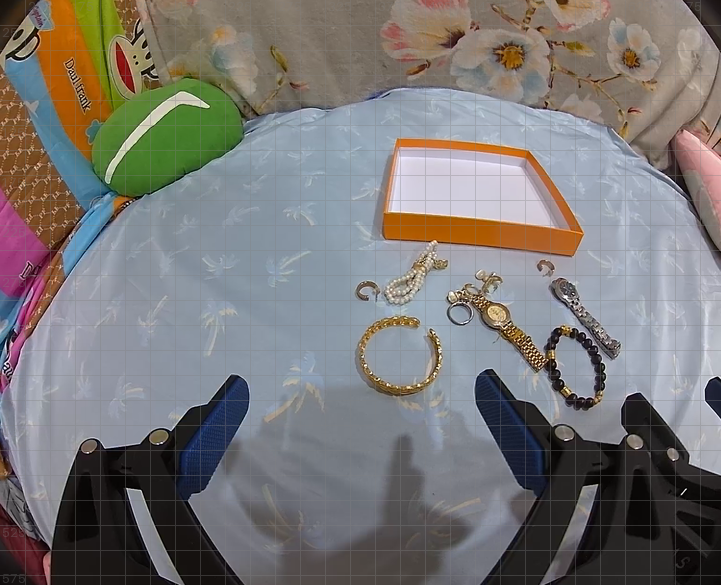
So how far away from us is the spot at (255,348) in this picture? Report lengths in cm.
20.8
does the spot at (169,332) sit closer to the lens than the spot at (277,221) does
yes
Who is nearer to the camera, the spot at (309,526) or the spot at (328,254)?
spot at (309,526)
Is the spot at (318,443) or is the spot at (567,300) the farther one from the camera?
spot at (567,300)
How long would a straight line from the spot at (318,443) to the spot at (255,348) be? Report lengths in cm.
8.8
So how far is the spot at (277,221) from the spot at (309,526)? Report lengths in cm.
29.7
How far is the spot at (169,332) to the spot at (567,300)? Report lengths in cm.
35.5
